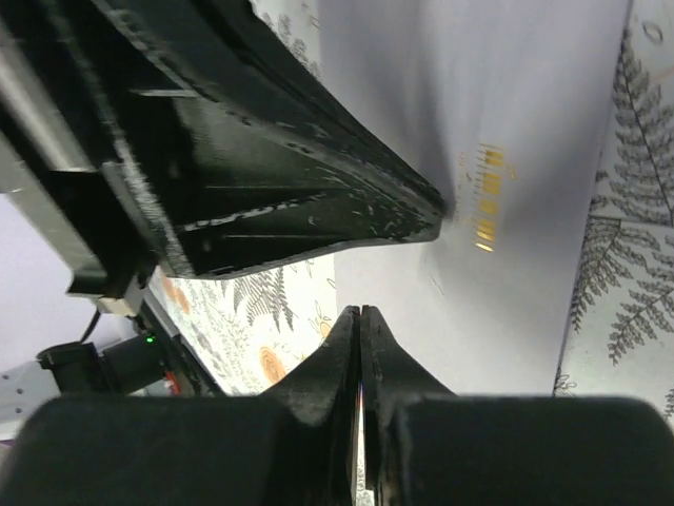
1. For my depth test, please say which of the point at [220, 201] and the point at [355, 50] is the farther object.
the point at [355, 50]
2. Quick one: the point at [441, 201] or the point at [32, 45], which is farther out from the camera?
the point at [441, 201]
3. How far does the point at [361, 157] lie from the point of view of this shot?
12.5 centimetres
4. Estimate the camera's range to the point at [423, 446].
3.1 centimetres
